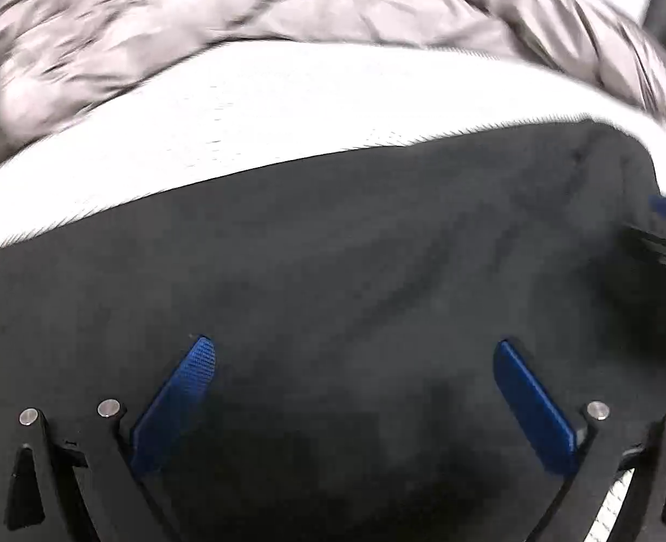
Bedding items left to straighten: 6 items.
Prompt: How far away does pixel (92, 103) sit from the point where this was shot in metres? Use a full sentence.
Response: The distance from the camera to pixel (92, 103) is 0.304 m.

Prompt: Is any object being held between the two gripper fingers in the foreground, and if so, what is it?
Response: No object is being held between the two gripper fingers, which are open.

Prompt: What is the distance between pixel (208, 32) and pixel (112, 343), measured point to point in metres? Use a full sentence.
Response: From pixel (208, 32) to pixel (112, 343) it is 0.441 m.

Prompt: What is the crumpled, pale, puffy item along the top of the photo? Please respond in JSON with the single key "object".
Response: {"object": "duvet"}

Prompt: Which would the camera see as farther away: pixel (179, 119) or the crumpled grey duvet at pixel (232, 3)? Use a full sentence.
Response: From the camera's viewpoint, the farther of pixel (179, 119) and the crumpled grey duvet at pixel (232, 3) is the crumpled grey duvet at pixel (232, 3).

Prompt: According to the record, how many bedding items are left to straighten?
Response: There are 6 items left to straighten.

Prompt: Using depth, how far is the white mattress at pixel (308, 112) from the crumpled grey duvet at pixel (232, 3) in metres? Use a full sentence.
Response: The distance from the white mattress at pixel (308, 112) to the crumpled grey duvet at pixel (232, 3) is 0.284 m.

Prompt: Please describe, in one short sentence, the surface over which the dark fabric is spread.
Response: The dark fabric is spread over a white surface that resembles a mattress or bed.

